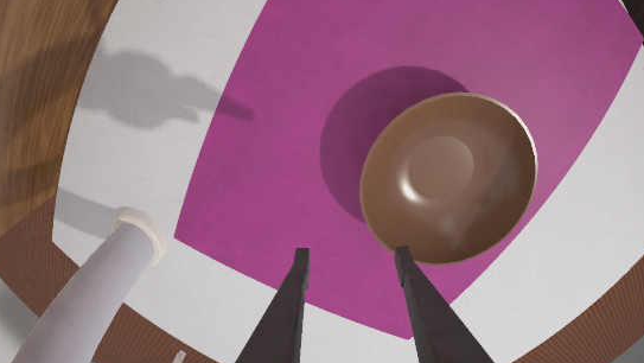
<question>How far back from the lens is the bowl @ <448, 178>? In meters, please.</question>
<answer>The depth is 0.321 meters.</answer>
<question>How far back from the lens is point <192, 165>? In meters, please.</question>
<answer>The depth is 0.344 meters.</answer>
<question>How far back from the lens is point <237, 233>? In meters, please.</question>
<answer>The depth is 0.380 meters.</answer>
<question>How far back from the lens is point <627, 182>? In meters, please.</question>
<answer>The depth is 0.298 meters.</answer>
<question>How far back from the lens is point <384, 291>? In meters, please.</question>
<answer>The depth is 0.404 meters.</answer>
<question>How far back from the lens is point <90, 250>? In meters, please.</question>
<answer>The depth is 0.434 meters.</answer>
